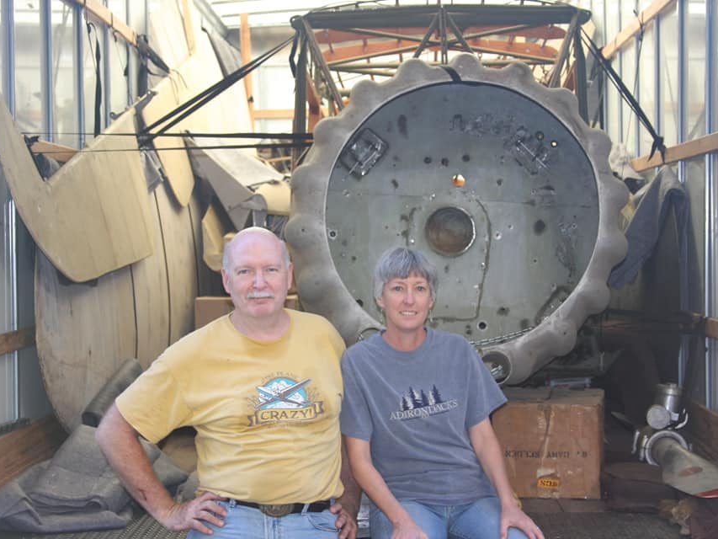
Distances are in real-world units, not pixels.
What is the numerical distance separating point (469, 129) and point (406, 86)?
98 cm

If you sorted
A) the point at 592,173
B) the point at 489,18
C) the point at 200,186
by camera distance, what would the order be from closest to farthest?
the point at 592,173 → the point at 489,18 → the point at 200,186

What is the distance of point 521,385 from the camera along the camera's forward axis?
4.51 metres

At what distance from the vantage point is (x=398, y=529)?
241 cm

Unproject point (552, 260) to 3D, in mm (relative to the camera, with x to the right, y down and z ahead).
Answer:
(1101, -50, 4704)

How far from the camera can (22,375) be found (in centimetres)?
402

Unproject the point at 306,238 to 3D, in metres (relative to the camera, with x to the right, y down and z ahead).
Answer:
(-0.25, -0.15, 3.89)

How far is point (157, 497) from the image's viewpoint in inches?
90.5

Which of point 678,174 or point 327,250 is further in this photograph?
point 678,174

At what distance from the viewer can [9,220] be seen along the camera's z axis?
12.8 feet

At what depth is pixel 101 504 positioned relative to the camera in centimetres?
350

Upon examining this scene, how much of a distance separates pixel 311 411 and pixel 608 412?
3.57 meters

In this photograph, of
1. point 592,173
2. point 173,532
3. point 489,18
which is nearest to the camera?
point 173,532

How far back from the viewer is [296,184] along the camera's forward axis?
12.8 ft

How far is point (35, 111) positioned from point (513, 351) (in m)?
2.76

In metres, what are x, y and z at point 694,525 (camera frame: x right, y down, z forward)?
(1.28, 0.98, 3.17)

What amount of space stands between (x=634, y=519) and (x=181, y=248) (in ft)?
12.9

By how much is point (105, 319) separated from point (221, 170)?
193 cm

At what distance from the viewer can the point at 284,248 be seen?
2.52m

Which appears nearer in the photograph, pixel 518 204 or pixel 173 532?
pixel 173 532

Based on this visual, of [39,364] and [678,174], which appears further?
[678,174]

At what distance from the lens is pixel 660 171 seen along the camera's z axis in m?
5.04

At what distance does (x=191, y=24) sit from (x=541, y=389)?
196 inches
